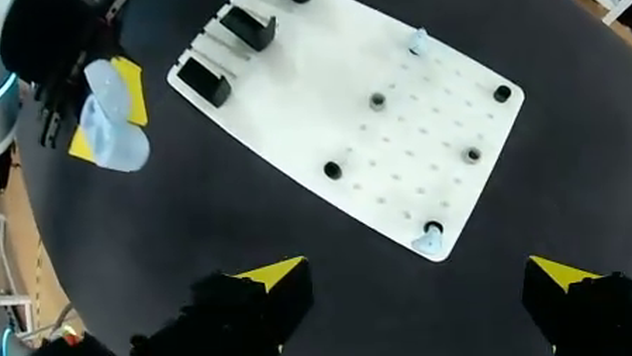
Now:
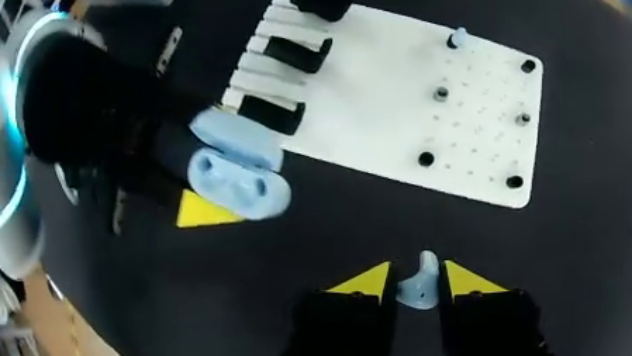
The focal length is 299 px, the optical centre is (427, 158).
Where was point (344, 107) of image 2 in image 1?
[274, 92]
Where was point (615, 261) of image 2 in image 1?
[549, 354]
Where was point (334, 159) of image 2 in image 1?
[247, 144]
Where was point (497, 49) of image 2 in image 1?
[471, 67]
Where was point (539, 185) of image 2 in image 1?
[468, 239]
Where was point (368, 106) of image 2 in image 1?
[297, 96]
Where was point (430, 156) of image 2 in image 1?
[336, 169]
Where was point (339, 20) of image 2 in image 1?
[306, 2]
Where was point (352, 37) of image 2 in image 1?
[312, 22]
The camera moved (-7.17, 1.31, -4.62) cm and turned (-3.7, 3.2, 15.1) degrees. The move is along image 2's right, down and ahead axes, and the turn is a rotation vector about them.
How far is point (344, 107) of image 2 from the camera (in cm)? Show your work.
In image 1: (274, 92)
Lens distortion: too large to triangulate
Depth by eye ~ 24.6 cm
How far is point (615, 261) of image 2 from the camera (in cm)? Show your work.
In image 1: (549, 354)
Lens distortion: too large to triangulate
Depth by eye ~ 26.4 cm
